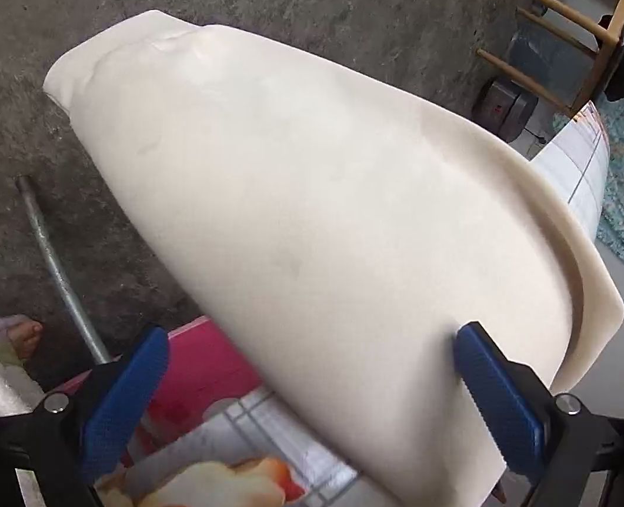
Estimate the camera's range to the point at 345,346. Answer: 0.106 metres
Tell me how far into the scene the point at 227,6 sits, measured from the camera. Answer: 0.363 metres
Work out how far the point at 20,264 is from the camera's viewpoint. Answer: 0.378 metres
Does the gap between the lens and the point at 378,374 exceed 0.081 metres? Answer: Yes
